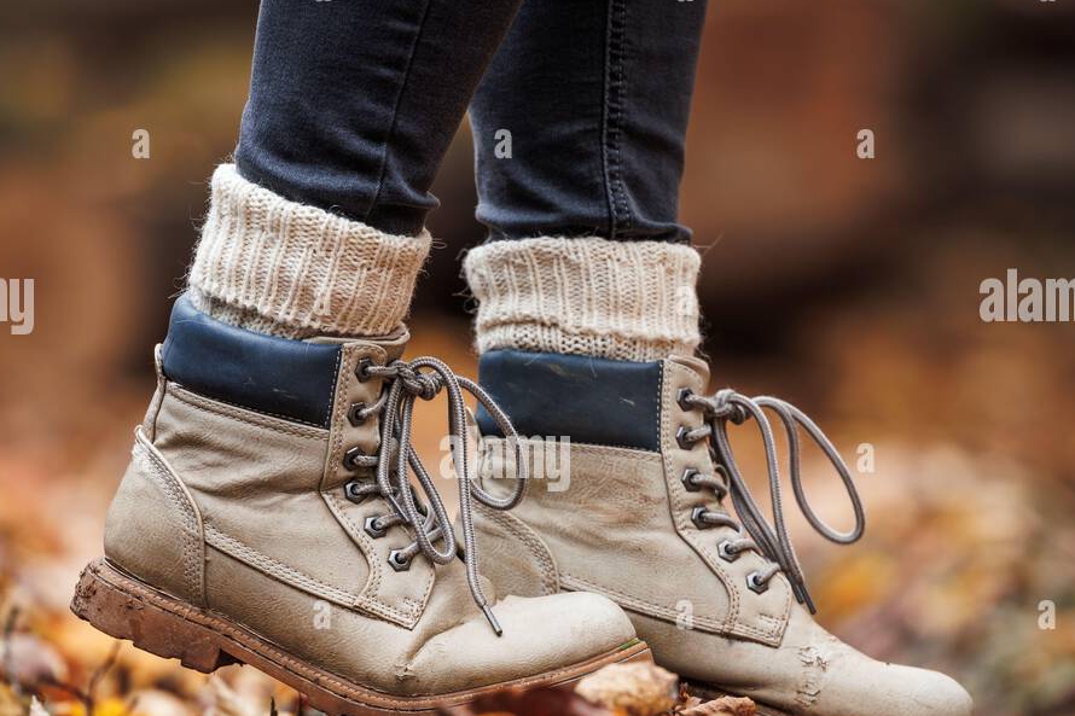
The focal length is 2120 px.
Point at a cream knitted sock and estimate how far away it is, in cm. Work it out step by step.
Pixel: (300, 266)
Opposite edges: (199, 243), (410, 294)
Size in pixels = √((410 − 199)² + (294 − 243)²) = 217 px
Actual size ≈ 9.9 cm
Depth = focal length × actual size ÷ size in pixels = 2120 × 9.9 ÷ 217 = 96.7 cm
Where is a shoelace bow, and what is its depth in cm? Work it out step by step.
Pixel: (410, 466)
Opposite edges: (404, 360), (494, 633)
Size in pixels = √((494 − 404)² + (633 − 360)²) = 287 px
Actual size ≈ 13.9 cm
Depth = focal length × actual size ÷ size in pixels = 2120 × 13.9 ÷ 287 = 102.7 cm
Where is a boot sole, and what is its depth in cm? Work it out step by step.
Pixel: (239, 644)
Opposite edges: (70, 606), (645, 658)
Size in pixels = √((645 − 70)² + (658 − 606)²) = 577 px
Actual size ≈ 27.3 cm
Depth = focal length × actual size ÷ size in pixels = 2120 × 27.3 ÷ 577 = 100.3 cm
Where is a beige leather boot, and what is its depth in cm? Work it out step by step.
Pixel: (318, 533)
Opposite edges: (139, 429), (577, 679)
Size in pixels = √((577 − 139)² + (679 − 429)²) = 504 px
Actual size ≈ 23.8 cm
Depth = focal length × actual size ÷ size in pixels = 2120 × 23.8 ÷ 504 = 100.1 cm
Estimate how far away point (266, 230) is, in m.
0.959
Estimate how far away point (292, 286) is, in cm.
96.7
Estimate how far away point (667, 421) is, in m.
1.072
